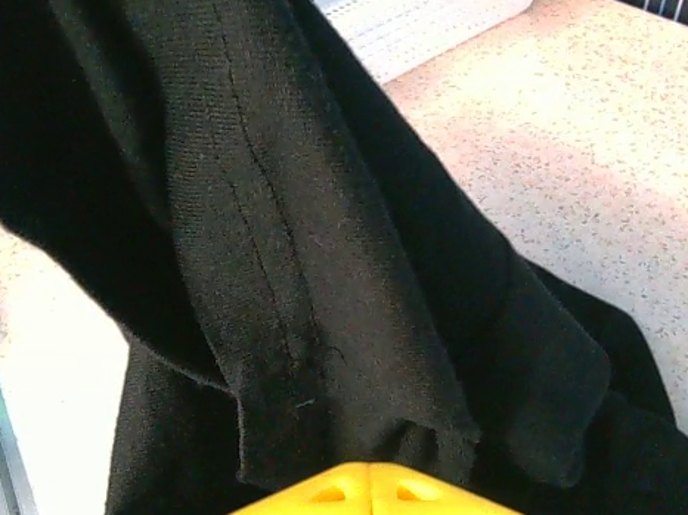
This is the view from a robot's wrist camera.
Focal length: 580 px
[request] Which is closer to where the photo was taken from, pixel (325, 6) or pixel (296, 509)?
[reply] pixel (296, 509)
[request] Which one is more distant from the lens: pixel (19, 362) or pixel (495, 108)?
[reply] pixel (495, 108)
[request] 40 inches: is pixel (21, 287) farther than that from the camera?
[reply] no
[request] From where this photo was taken, how far away is pixel (16, 266)? No need to be exact. Don't use digits.
[reply] twenty inches
[request] What's the distance to pixel (90, 413) from the camera position? No need to be exact. Don't use digits.
[reply] sixteen inches
[request] what is distance between pixel (495, 108) and pixel (90, 413)
No need to be exact. Don't use digits.
[reply] seventeen inches
